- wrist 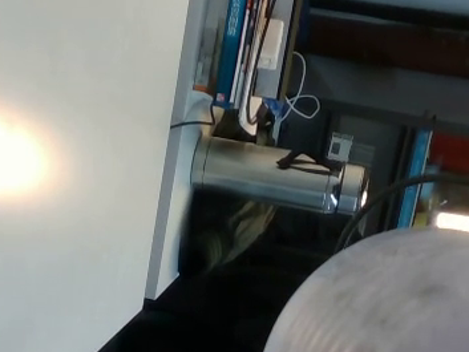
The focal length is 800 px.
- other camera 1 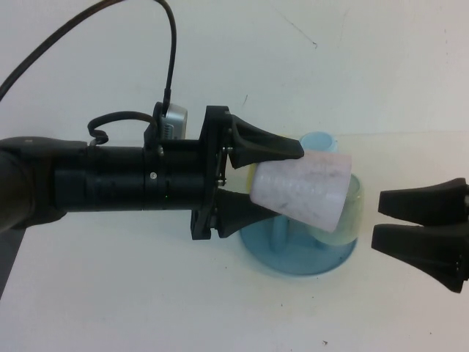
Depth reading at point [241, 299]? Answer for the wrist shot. 1435 millimetres
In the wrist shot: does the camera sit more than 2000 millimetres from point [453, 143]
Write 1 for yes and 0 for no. 0
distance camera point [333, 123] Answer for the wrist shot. 1660 millimetres
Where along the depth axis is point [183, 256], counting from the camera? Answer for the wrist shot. 931 millimetres
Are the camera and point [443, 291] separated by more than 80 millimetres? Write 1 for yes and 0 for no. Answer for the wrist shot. 1
